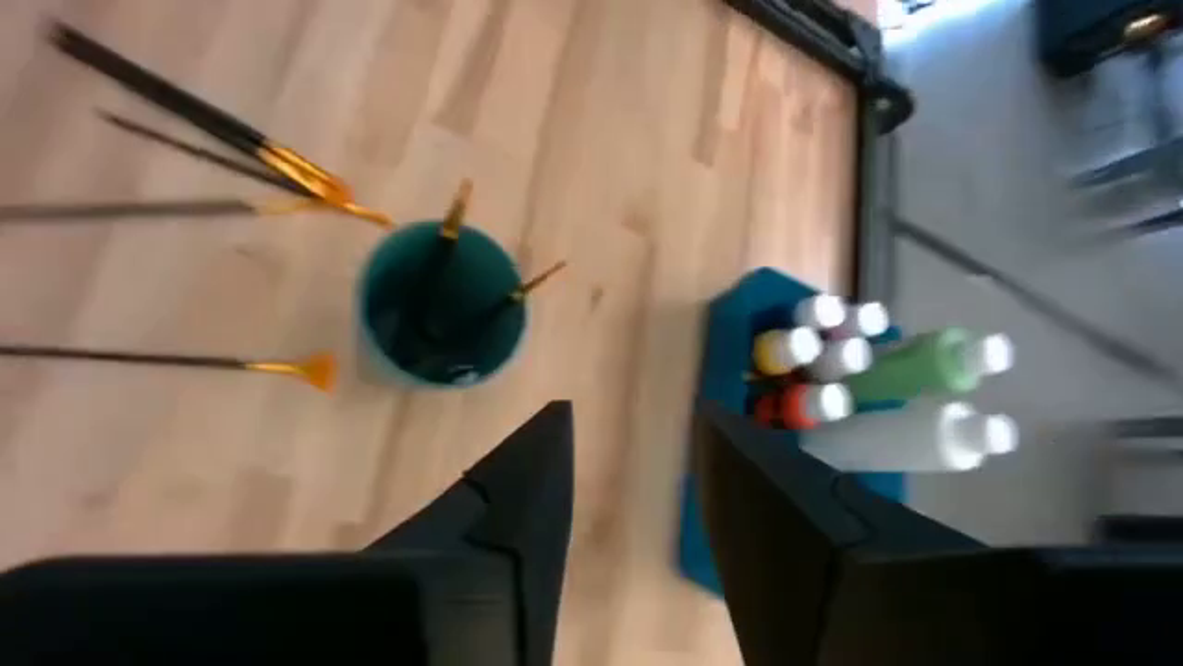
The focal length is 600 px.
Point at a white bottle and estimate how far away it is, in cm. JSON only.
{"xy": [934, 435], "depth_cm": 43.3}
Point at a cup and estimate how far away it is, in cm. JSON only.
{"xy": [463, 343], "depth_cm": 34.6}
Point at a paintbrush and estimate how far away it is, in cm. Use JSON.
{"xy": [315, 369], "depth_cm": 37.5}
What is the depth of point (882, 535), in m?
0.06
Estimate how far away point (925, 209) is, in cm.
215.8
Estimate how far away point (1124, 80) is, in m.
2.78
